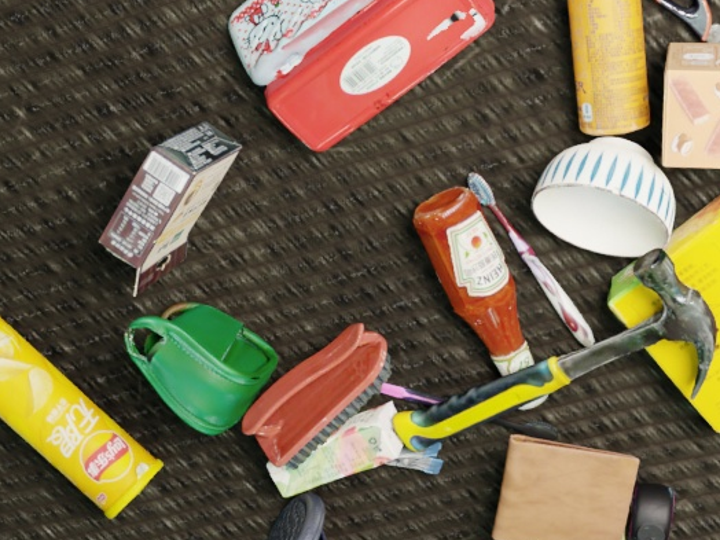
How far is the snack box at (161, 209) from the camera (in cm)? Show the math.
Opposite edges: (224, 133), (132, 295)
Real size across the view ≈ 15.9 cm
Size in pixels = √((224 − 132)² + (295 − 133)²) = 186 px
Focal length ≈ 1260 px
Distance from the camera = focal length × real size / size in pixels = 1260 × 15.9 / 186 = 107.7 cm
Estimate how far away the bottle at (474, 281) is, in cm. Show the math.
Opposite edges: (436, 193), (520, 369)
Real size across the view ≈ 17.0 cm
Size in pixels = √((520 − 436)² + (369 − 193)²) = 195 px
Distance from the camera = focal length × real size / size in pixels = 1260 × 17.0 / 195 = 109.8 cm
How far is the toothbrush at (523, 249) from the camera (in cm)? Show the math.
Opposite edges: (468, 173), (592, 344)
Real size across the view ≈ 18.4 cm
Size in pixels = √((592 − 468)² + (344 − 173)²) = 211 px
Distance from the camera = focal length × real size / size in pixels = 1260 × 18.4 / 211 = 109.9 cm
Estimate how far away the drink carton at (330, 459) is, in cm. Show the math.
Opposite edges: (270, 478), (394, 429)
Real size across the view ≈ 12.4 cm
Size in pixels = √((394 − 270)² + (478 − 429)²) = 133 px
Distance from the camera = focal length × real size / size in pixels = 1260 × 12.4 / 133 = 117.5 cm
